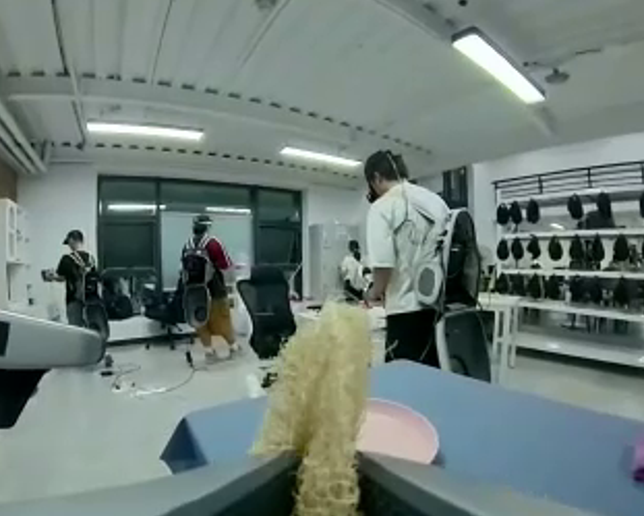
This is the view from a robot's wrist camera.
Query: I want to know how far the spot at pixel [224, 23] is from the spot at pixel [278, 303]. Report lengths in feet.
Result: 7.3
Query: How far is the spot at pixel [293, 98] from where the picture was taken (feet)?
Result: 10.3
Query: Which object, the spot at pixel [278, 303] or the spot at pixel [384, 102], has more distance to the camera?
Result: spot at pixel [384, 102]
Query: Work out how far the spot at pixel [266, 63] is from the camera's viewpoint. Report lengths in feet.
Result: 8.2
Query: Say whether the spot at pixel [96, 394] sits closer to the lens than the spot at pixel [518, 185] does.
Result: Yes.
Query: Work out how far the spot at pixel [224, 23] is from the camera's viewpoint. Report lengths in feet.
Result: 6.5
